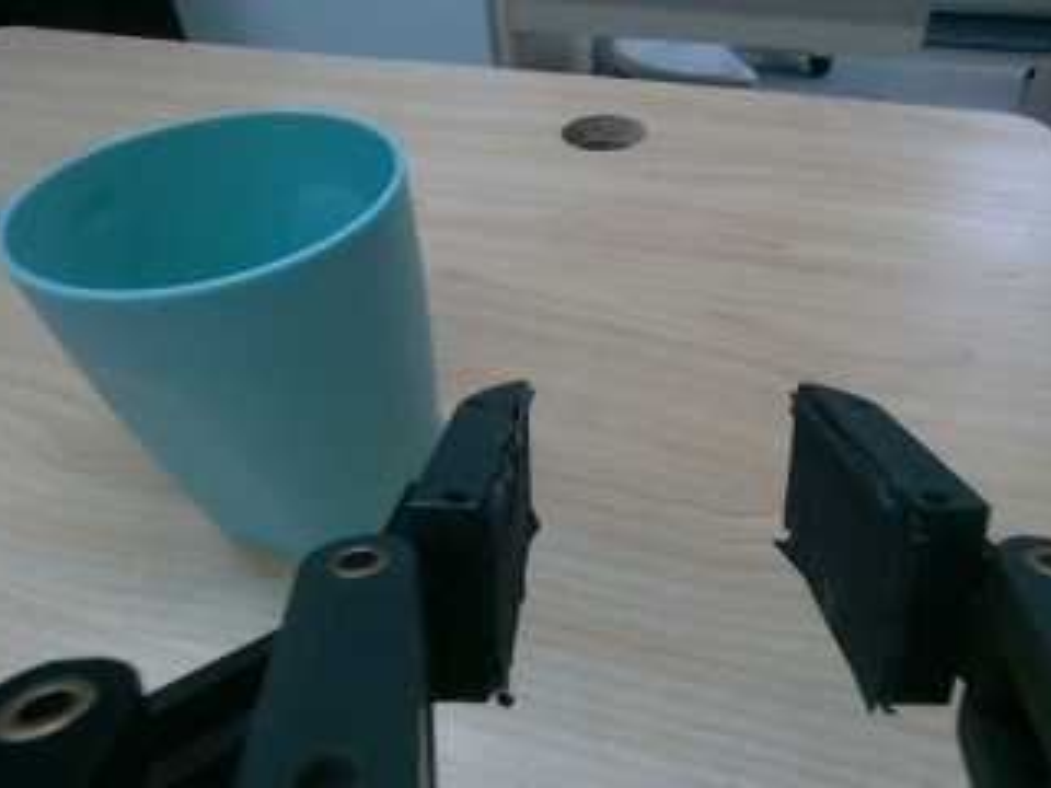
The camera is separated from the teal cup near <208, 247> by 20.1 cm.
